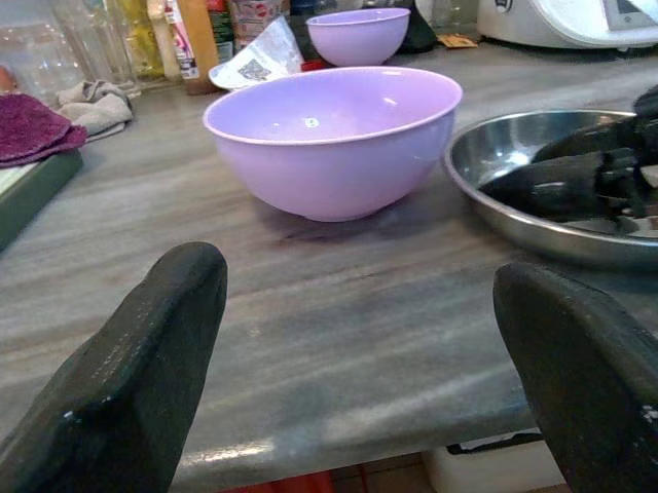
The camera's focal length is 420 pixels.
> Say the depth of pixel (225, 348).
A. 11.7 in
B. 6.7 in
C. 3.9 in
B. 6.7 in
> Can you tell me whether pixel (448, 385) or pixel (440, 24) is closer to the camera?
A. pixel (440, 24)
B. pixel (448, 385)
B. pixel (448, 385)
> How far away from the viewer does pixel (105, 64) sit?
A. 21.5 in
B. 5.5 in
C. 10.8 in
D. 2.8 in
A. 21.5 in
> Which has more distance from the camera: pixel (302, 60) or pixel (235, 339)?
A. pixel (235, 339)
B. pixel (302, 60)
B. pixel (302, 60)
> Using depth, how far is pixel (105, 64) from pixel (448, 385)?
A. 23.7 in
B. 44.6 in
A. 23.7 in
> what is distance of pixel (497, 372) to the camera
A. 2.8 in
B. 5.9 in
B. 5.9 in
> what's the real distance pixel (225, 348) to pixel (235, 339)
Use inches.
0.2 in
